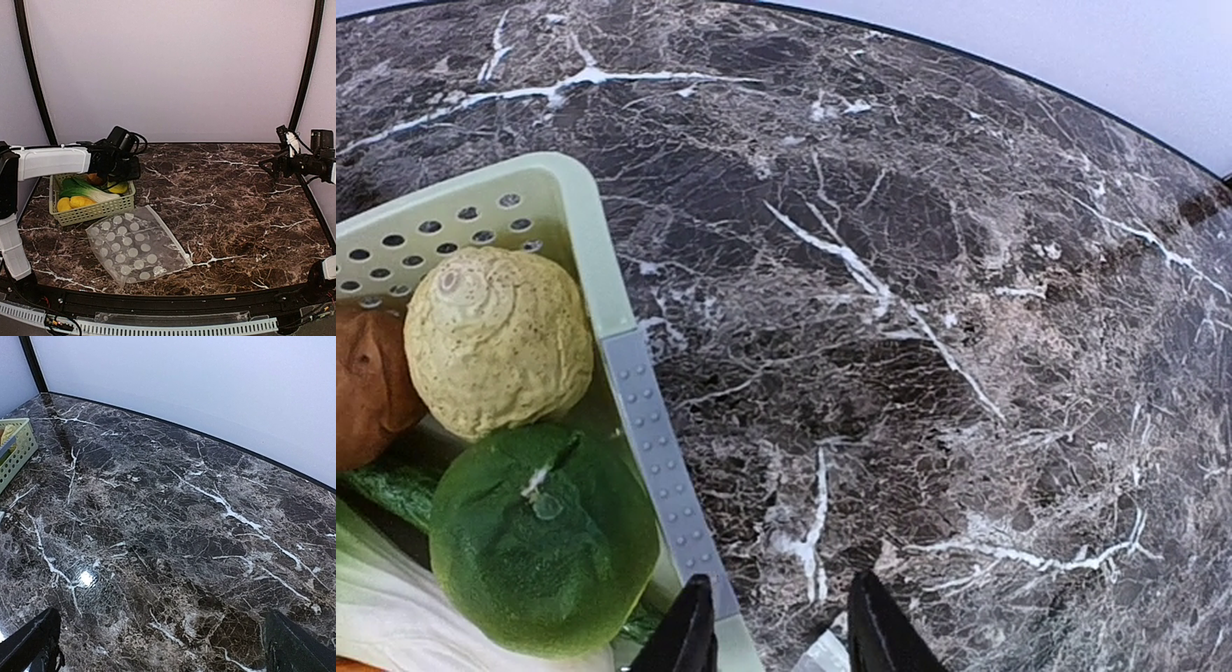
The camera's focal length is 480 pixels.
* **the surface at <1117, 281> distance from viewpoint:** 29.1 cm
* **camera depth of the green round fruit @ <539, 540>:** 10.8 cm
* **point-to-point distance the basket wall @ <652, 420>–the surface at <1058, 590>:** 25.5 cm
* **sensor-to-basket wall @ <652, 420> distance:** 11.8 cm
* **the surface at <1011, 230> or the surface at <1058, 590> in front:** the surface at <1058, 590>
* **the surface at <1021, 489> camera distance:** 22.9 cm
* **the surface at <1021, 489> to the green round fruit @ <539, 540> dist:** 23.3 cm
